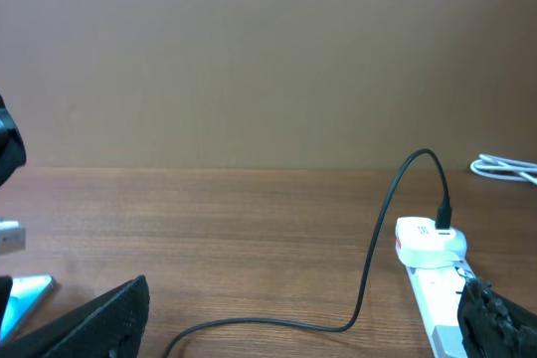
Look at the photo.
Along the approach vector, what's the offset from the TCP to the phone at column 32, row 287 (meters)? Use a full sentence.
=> In the pointing direction, the distance still to close between the jaws and the phone at column 32, row 287 is 0.185 m.
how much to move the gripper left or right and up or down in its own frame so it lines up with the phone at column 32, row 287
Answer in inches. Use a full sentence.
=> The alignment correction needed for the phone at column 32, row 287 in the tool frame is 11.4 in to the left and 6.9 in down.
